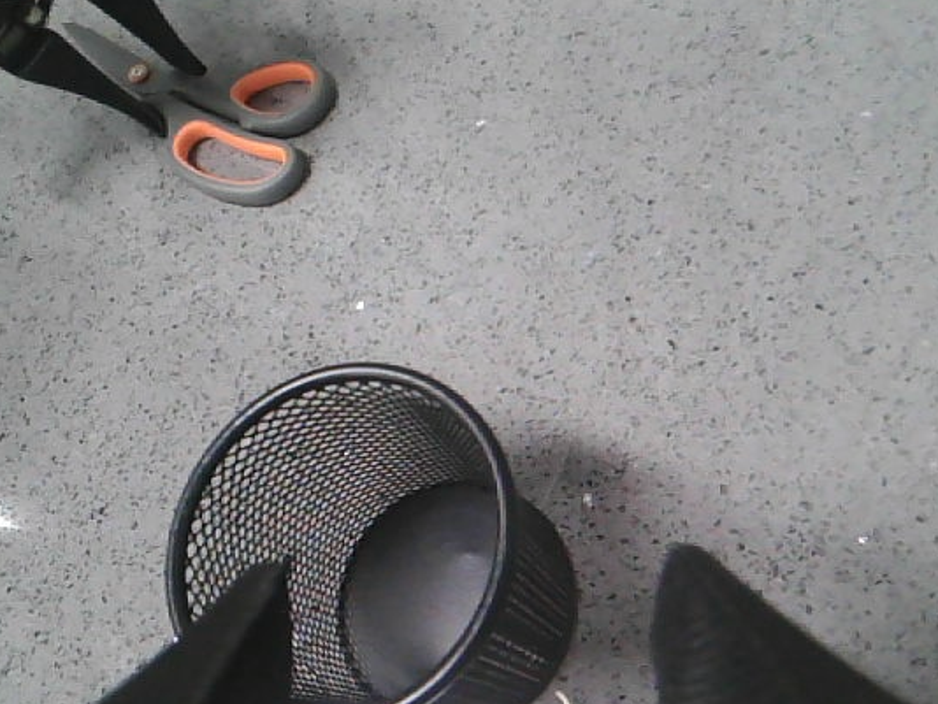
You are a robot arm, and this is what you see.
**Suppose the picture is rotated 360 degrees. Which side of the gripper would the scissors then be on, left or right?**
left

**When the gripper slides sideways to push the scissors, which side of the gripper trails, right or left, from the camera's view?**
right

